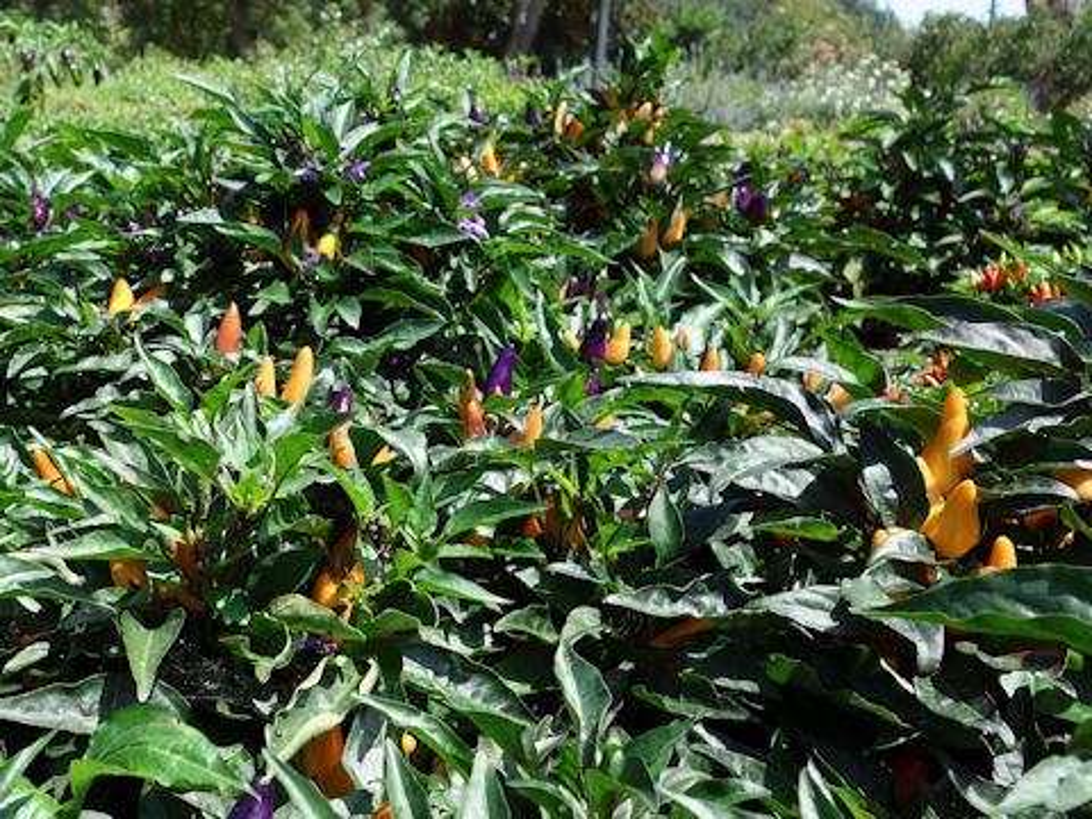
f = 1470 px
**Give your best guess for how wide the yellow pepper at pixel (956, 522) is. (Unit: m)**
0.017

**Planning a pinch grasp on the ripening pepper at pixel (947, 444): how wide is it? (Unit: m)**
0.017

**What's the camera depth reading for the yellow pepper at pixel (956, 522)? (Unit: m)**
0.508

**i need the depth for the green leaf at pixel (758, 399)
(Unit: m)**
0.556

